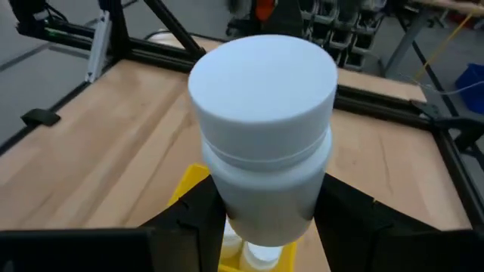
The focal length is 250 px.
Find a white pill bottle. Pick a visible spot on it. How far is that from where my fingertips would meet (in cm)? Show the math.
Where the fingertips would meet: pixel (267, 179), depth ≈ 10.9 cm
White pill bottle: pixel (260, 129), depth ≈ 5.5 cm
Forward = object depth − fingertip depth = 5.5 − 10.9 = -5.4 cm
Right of the fingertips ≈ -0.7 cm
Down from the fingertips ≈ -2.0 cm
Straight-line distance = √(forward² + right² + down²) = √((-5.4)² + (-0.7)² + (-2.0)²) = 5.8 cm
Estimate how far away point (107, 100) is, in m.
0.48
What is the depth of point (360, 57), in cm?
205.8
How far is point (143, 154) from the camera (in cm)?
39.8
